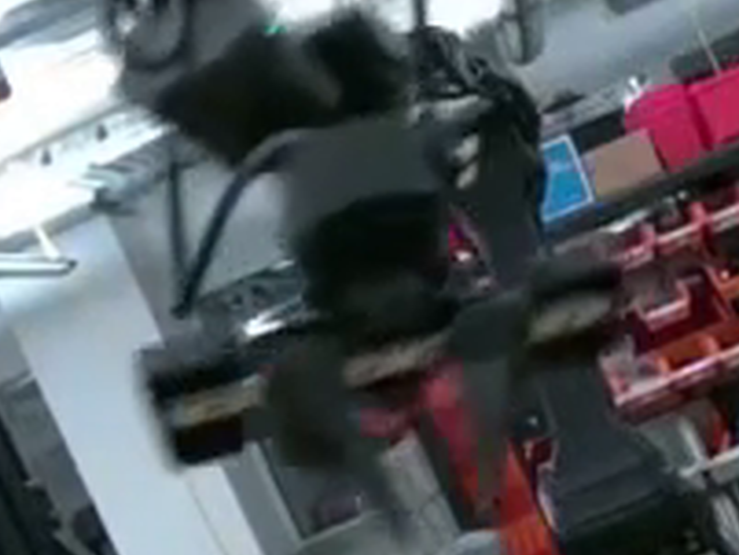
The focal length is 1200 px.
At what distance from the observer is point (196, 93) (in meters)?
0.454

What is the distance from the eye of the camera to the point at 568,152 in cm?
225.0

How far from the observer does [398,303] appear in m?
0.445

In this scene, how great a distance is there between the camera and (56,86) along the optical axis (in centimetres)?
448.9

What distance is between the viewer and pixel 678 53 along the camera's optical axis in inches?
175.93

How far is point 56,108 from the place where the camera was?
4.505 m

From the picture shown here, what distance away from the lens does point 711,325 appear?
2.198m

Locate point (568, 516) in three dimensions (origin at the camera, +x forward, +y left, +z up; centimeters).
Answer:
(70.8, -12.1, -14.5)

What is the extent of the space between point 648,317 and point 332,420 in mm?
1879

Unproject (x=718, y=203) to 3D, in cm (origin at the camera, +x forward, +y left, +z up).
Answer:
(219.6, -66.0, 13.8)

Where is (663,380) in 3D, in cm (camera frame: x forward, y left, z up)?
(221.3, -56.2, -19.6)

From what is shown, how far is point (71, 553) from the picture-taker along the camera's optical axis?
0.749 meters

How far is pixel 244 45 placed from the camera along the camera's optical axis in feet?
1.473
